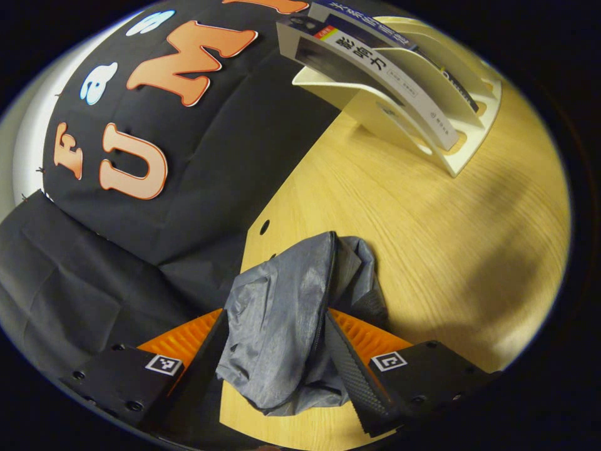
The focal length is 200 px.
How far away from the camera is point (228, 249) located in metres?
0.86

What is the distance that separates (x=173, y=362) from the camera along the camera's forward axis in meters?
0.05

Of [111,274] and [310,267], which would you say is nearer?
[310,267]

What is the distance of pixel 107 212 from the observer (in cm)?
60.9

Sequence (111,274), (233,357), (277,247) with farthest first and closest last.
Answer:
(111,274) > (277,247) > (233,357)

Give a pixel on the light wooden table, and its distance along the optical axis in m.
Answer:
[434,250], 0.174 m

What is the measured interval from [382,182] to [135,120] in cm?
73.9

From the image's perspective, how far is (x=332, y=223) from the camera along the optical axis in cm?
34.6

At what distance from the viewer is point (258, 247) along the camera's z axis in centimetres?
60.1

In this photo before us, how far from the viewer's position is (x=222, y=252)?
2.827ft

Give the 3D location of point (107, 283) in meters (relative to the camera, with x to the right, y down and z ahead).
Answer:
(-0.895, 0.314, 0.573)

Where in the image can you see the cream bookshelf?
(464, 141)

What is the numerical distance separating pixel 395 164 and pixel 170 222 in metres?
0.83

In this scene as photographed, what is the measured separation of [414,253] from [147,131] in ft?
2.52

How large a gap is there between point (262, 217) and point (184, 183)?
32.4 centimetres

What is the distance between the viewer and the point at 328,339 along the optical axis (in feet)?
0.40

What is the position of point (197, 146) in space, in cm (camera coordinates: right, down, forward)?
(-31.9, -29.5, 53.5)

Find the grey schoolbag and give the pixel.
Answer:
[276, 314]

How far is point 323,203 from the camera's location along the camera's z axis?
1.327ft

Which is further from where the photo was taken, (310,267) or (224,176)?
(224,176)
